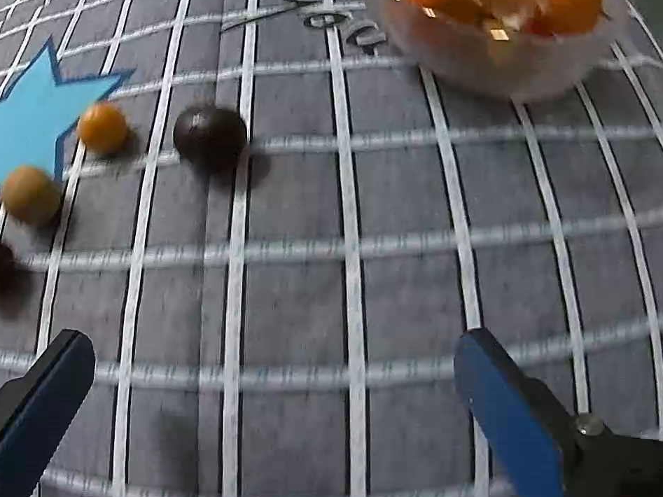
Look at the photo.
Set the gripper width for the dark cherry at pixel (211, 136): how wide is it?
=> approx. 2.7 centimetres
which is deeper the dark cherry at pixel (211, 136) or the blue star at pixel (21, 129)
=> the blue star
